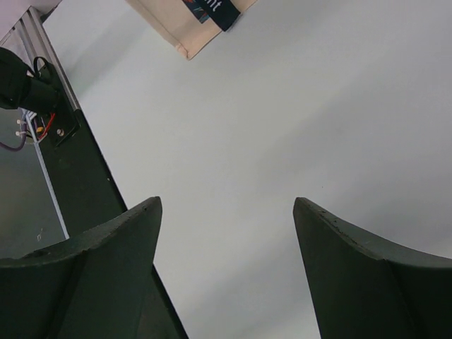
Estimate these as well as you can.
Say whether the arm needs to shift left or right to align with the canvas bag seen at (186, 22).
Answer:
left
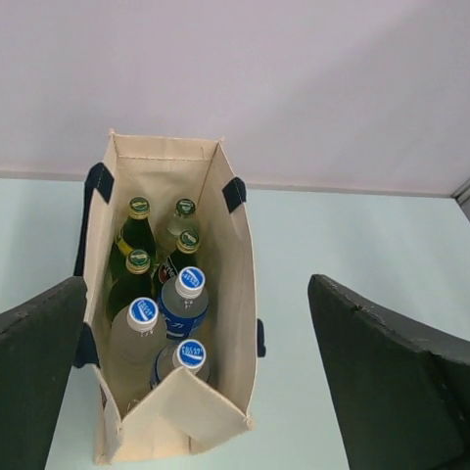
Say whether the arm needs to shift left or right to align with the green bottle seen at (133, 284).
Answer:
left
